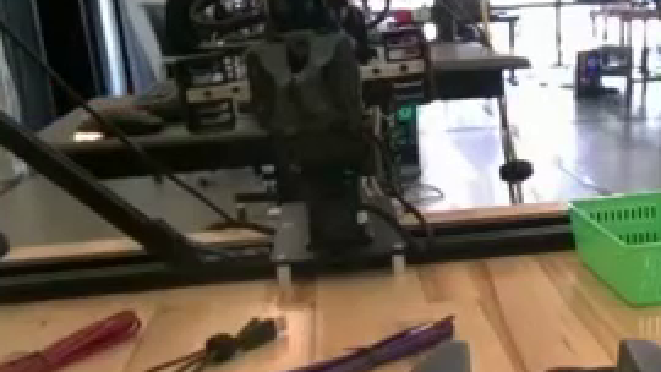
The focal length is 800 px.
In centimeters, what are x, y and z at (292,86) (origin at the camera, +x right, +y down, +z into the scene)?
(-2.3, -6.7, 56.5)

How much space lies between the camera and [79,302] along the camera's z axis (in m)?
0.76

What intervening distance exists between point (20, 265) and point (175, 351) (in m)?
0.27

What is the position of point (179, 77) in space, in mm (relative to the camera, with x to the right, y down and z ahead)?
(-104, -77, 606)

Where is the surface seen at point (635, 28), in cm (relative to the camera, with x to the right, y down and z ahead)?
(199.1, -103.7, 501.1)

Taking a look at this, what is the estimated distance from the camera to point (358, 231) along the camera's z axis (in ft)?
2.52

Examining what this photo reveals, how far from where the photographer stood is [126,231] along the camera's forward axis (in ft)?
2.50

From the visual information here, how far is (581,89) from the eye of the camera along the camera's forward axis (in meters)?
5.11

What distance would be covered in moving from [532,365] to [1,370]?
37.1cm

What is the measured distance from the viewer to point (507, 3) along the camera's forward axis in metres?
4.94

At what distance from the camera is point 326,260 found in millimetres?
754

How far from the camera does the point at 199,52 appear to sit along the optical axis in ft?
1.98

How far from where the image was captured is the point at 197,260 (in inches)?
30.30

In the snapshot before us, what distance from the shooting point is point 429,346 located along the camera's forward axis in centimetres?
57.7

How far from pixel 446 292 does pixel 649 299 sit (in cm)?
17.5
